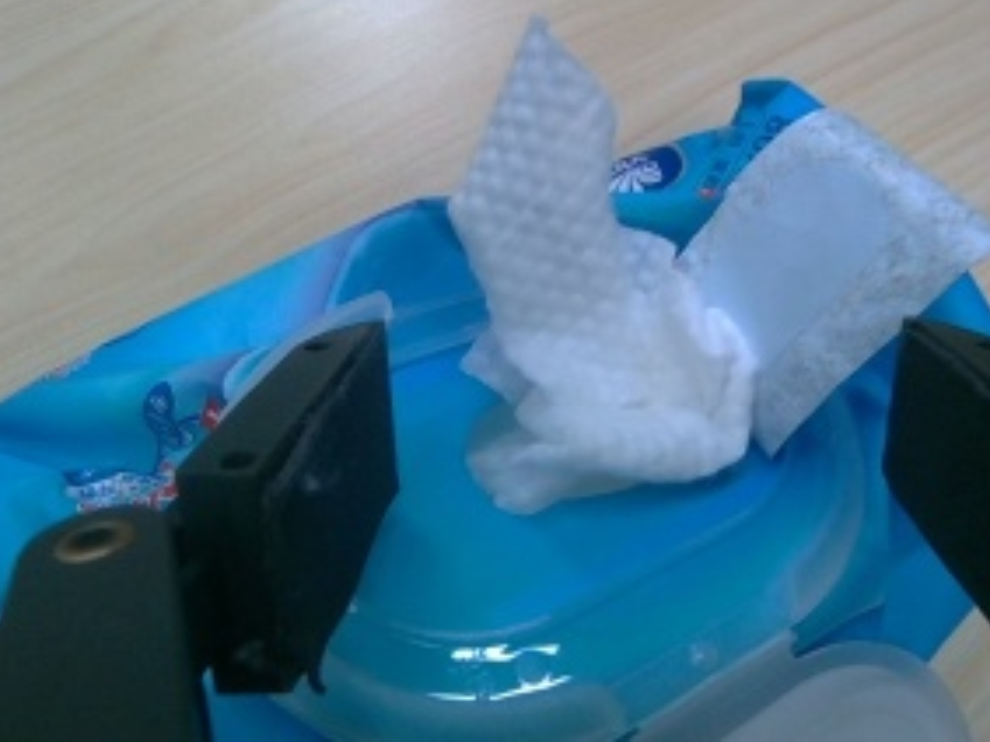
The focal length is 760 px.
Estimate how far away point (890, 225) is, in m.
0.101
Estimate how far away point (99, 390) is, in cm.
13.1
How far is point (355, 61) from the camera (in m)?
0.239
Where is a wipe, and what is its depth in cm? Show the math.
Location: (613, 365)
Edge pixels: (582, 67), (616, 486)
Size in pixels = sqrt((616 - 582)^2 + (486 - 67)^2) = 420 px
Actual size: about 5.9 cm
Depth = focal length * actual size / size in pixels = 760 * 5.9 / 420 = 10.7 cm
